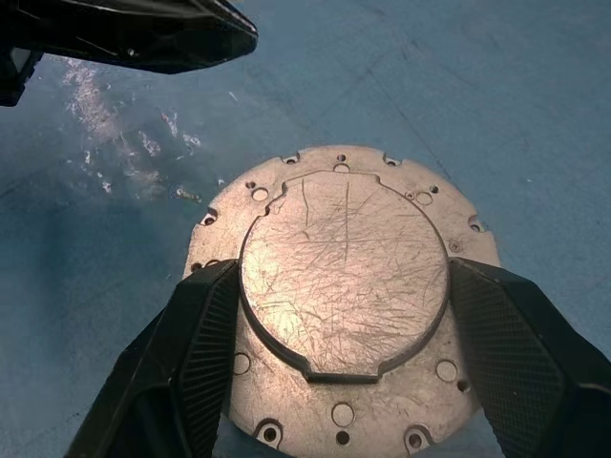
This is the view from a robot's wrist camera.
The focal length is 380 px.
(1) What depth would a depth sensor at the camera report for the lid at (345, 297)? Measure in mm. Leave out the unit.
Solution: 95
(2) Say whether the spot at pixel (468, 405) is located less than 200 millimetres from the camera that shot this. (Y/N)
Solution: Y
(3) what is distance of the spot at pixel (443, 44) to the camera
Measure in mm. Leave out the unit.
Solution: 213
(4) Work out how far the spot at pixel (327, 150) is from the camera's viewpoint. Measure in mm. Leave out the unit.
Solution: 125
